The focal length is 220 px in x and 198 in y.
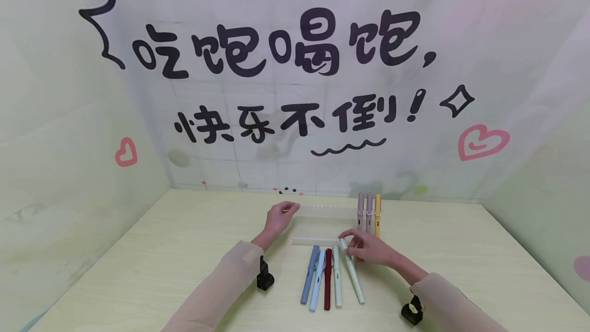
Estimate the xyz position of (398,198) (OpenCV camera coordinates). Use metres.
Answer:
(0.307, 0.121, 0.712)

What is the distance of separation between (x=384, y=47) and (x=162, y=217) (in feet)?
2.357

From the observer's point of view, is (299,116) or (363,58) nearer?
(363,58)

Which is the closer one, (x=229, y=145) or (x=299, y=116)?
(x=299, y=116)

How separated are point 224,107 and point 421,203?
664 millimetres

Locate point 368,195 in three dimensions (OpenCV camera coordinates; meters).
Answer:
(0.162, 0.085, 0.549)

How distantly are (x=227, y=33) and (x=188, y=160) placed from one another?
39.9 cm

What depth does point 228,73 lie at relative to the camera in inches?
19.51

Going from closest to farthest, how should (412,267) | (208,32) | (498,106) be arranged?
(412,267) < (208,32) < (498,106)

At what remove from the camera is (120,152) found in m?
0.516

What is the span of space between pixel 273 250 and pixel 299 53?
503 mm

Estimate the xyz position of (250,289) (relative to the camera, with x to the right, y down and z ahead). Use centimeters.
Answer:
(-10.6, 28.0, 44.5)

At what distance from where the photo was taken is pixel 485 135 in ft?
1.857

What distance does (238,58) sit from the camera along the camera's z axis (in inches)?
18.57

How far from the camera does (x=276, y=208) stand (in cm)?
53.1

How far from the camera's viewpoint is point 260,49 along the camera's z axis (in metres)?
0.463

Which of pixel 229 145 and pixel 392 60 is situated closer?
pixel 392 60

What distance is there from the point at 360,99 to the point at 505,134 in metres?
0.388

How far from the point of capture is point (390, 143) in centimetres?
59.7

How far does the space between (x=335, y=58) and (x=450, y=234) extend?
57.1cm

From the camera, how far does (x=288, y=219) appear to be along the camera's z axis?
1.683ft

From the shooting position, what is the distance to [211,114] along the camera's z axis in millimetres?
556

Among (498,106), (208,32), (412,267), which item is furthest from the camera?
(498,106)
